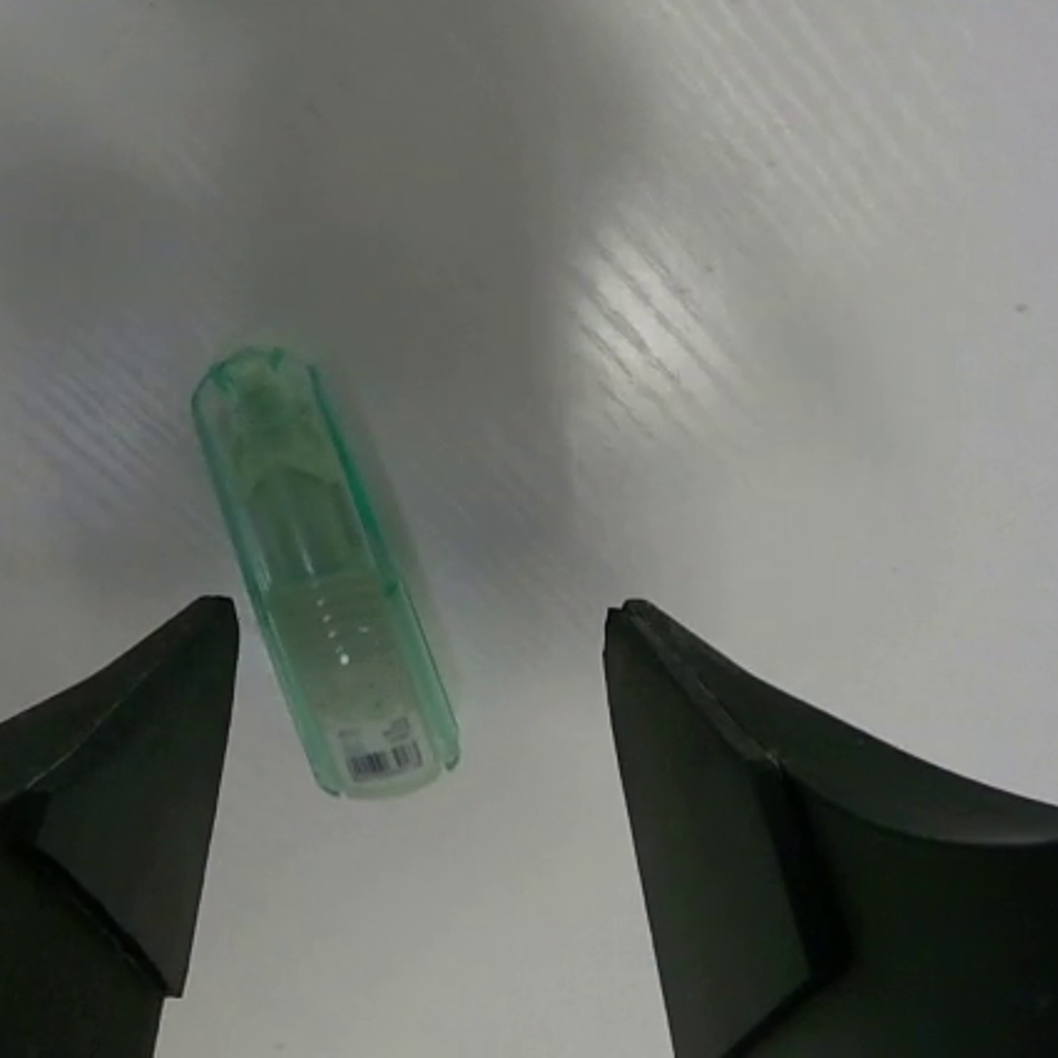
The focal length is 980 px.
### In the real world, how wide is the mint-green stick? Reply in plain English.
Width-wise, the mint-green stick comes in at 24 mm.

